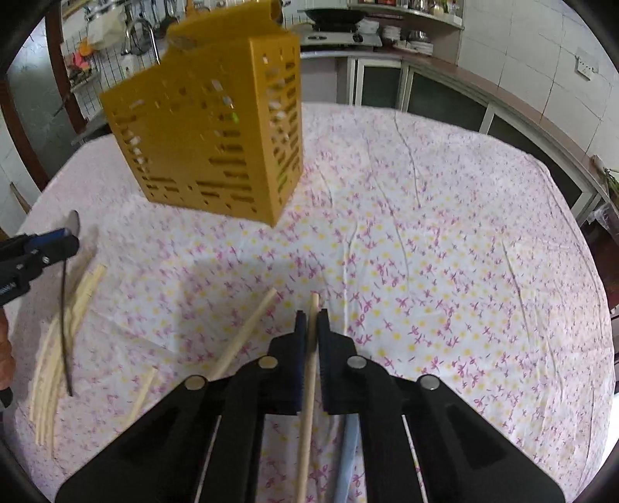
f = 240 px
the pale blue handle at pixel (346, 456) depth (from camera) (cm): 8.9
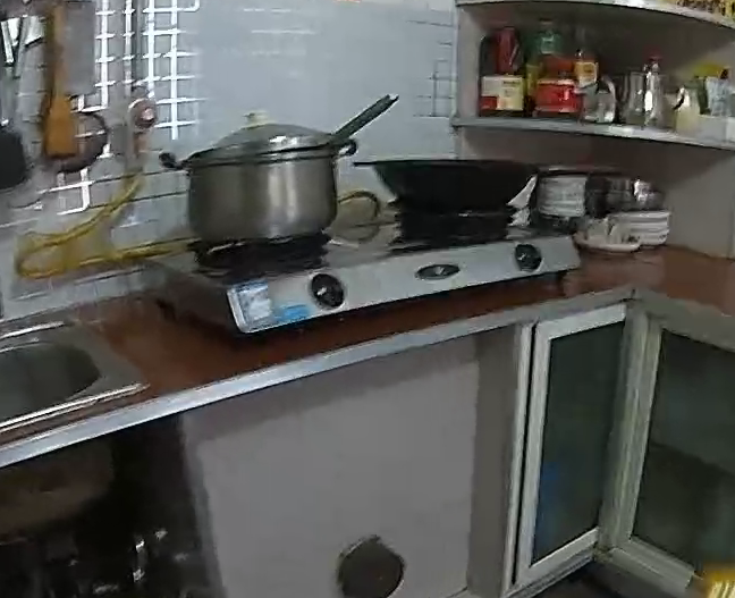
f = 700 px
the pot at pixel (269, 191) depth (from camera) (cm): 105.1
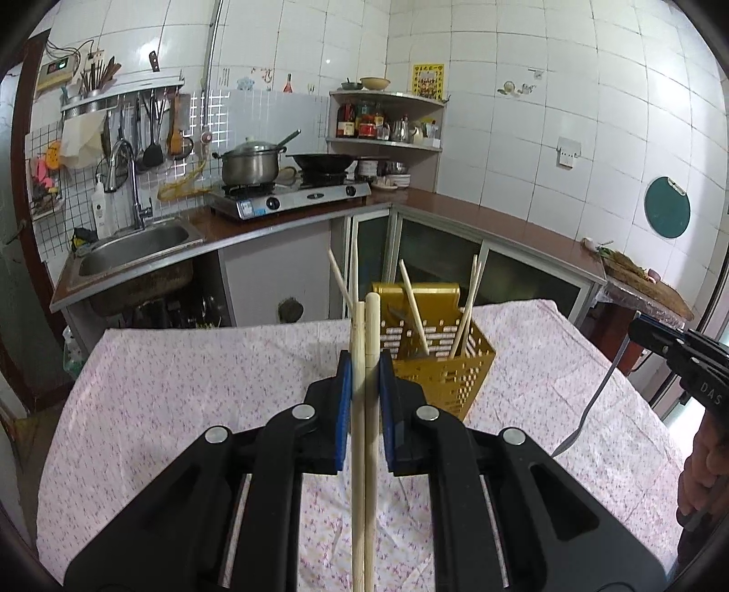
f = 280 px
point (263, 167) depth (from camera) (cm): 98.5
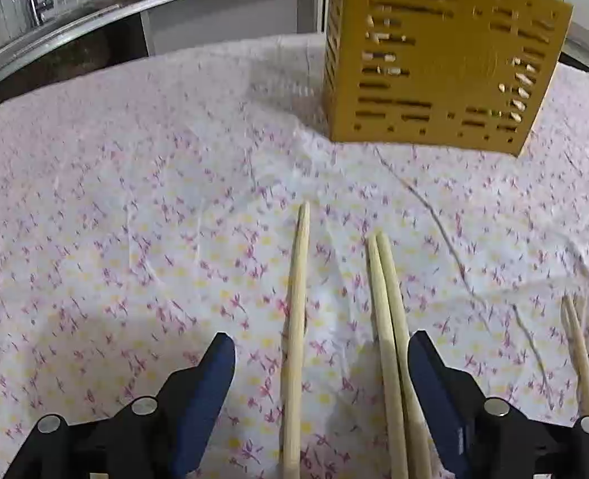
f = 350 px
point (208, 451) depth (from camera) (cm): 10.9
